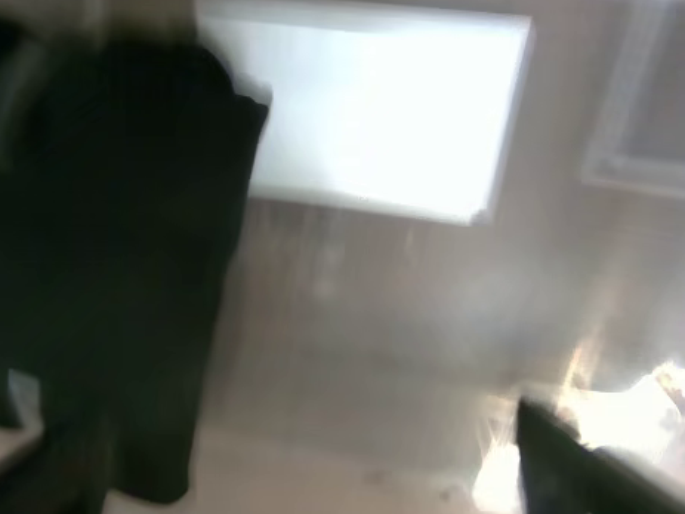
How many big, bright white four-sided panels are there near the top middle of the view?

There is one bright white panel there.

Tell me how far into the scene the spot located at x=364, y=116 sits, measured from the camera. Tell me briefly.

0.185 m, roughly.

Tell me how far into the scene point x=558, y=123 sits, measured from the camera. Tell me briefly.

Depth: 0.185 m.

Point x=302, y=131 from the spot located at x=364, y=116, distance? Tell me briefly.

Approximately 0.025 m.

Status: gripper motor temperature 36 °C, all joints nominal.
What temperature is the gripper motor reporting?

The gripper motor is reporting 36 °C.

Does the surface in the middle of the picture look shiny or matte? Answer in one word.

Shiny

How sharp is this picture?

Very blurry, with smeared details

